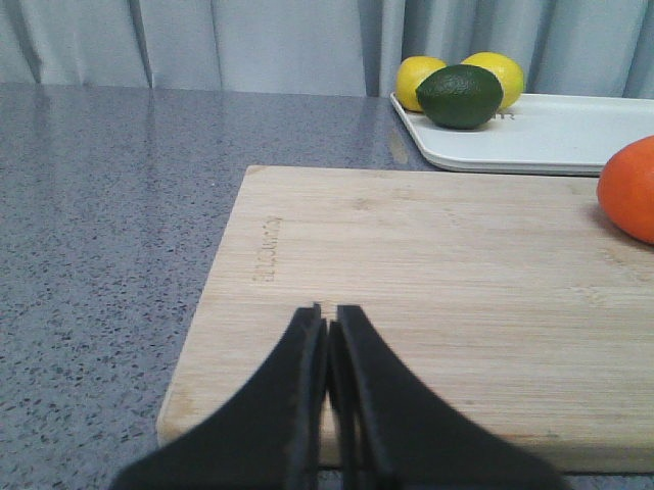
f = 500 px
Question: Can you see whether the spot at pixel <398, 411> or the spot at pixel <96, 298> is farther from the camera?
Answer: The spot at pixel <96, 298> sits farther back.

Question: Can you tell me which is farther away, the spot at pixel <412, 100> or the spot at pixel <309, 88>?
Answer: The spot at pixel <309, 88> is the farther one.

Question: Depth reading at the spot at pixel <220, 349>?
Answer: About 194 mm.

Question: How long would a straight line from the spot at pixel <174, 446> to the spot at pixel <412, 100> be?
Answer: Close to 544 mm.

Question: Compute the depth of the spot at pixel <174, 446> in camera coordinates.
Answer: 64 mm from the camera.

Question: What's the distance between the spot at pixel <513, 239> and the spot at pixel <96, 298>?
Answer: Roughly 224 mm in a straight line.

Question: Please tell me the depth of the spot at pixel <513, 239> as seen from the camera.
Answer: Close to 288 mm.

